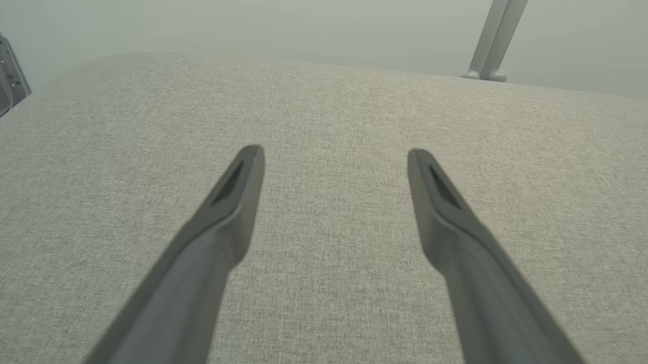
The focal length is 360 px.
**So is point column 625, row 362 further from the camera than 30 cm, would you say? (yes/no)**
No

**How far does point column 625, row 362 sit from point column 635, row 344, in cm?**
1.4 cm

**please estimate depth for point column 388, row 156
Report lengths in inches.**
10.8 in

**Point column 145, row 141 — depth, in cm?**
27.3 cm

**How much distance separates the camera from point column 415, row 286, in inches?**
8.1 in

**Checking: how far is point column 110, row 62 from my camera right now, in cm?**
36.5 cm

